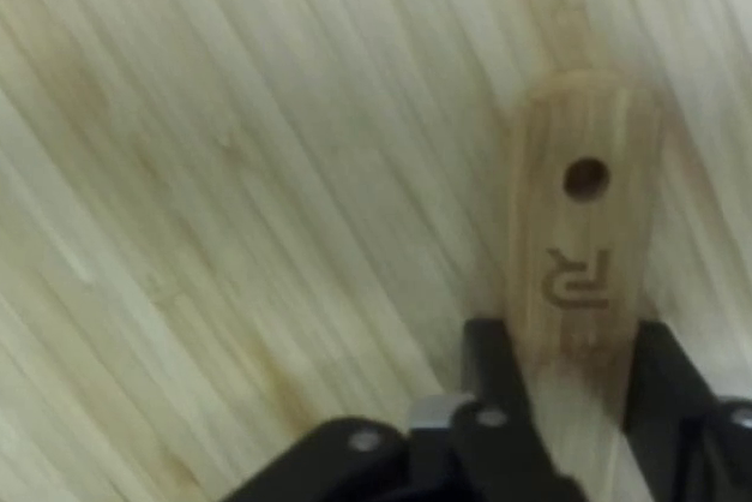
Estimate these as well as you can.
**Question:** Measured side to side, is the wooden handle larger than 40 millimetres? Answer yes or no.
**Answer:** No.

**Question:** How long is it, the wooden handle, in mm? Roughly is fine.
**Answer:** Approx. 54 millimetres.

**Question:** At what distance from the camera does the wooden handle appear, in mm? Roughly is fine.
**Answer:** Approx. 146 millimetres.

